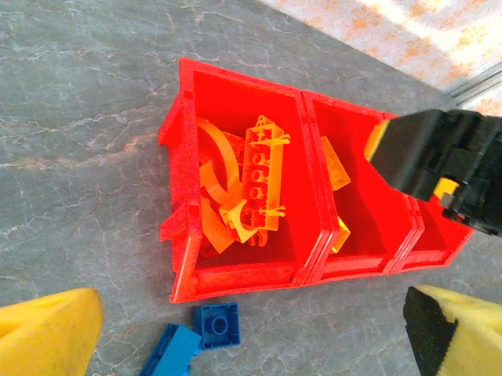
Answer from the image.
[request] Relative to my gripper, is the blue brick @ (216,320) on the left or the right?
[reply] left
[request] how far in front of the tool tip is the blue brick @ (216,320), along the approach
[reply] 0.107 m
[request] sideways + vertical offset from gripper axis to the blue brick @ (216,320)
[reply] 0.027 m left / 0.132 m down
